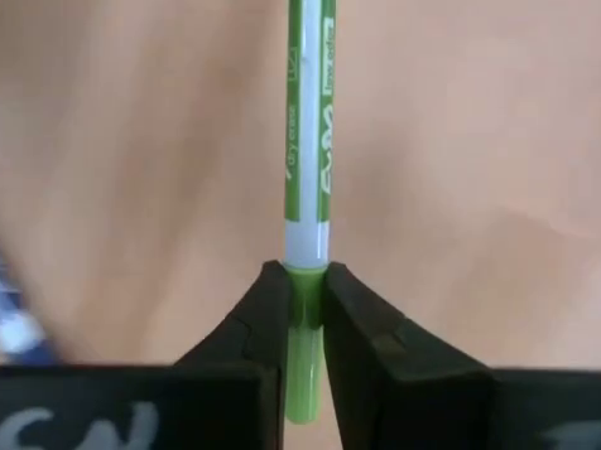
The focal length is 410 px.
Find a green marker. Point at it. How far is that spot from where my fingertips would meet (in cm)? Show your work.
Where the fingertips would meet: pixel (306, 296), depth ≈ 10.9 cm
Green marker: pixel (311, 35), depth ≈ 8.9 cm
Ahead = object depth − fingertip depth = 8.9 − 10.9 = -2.0 cm
Right of the fingertips ≈ -0.1 cm
Down from the fingertips ≈ -6.0 cm
Distance = √(ahead² + right² + down²) = √((-2.0)² + (-0.1)² + (-6.0)²) = 6.3 cm
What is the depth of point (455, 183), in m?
0.138
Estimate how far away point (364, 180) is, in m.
0.136
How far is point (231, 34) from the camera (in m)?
0.121
